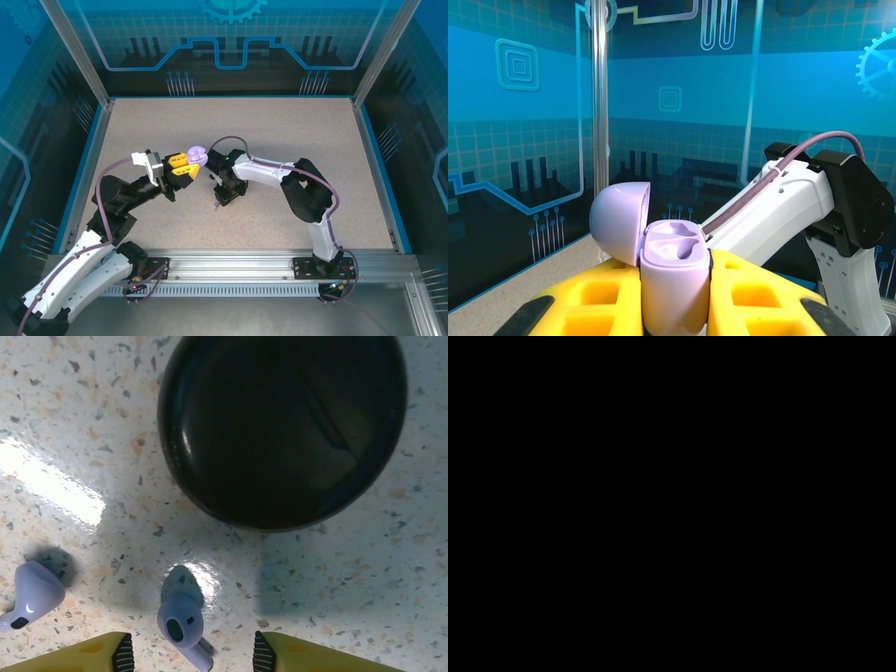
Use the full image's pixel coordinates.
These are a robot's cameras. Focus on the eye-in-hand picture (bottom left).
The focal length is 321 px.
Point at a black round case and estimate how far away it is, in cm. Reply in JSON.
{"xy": [280, 423], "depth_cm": 6.0}
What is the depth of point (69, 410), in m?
0.080
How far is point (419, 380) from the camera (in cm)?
7.2
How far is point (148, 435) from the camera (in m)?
0.081
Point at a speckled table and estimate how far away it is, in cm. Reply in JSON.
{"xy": [48, 403], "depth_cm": 7.9}
